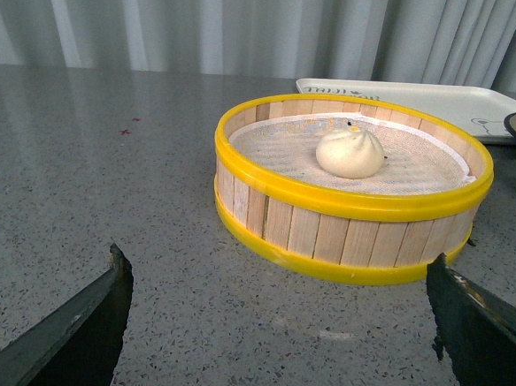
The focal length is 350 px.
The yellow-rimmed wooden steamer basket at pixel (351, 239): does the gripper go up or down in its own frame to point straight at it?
Down
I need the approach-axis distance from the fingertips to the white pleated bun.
About 0.192 meters
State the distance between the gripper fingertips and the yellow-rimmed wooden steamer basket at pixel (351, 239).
About 0.127 meters
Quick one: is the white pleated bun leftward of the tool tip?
No
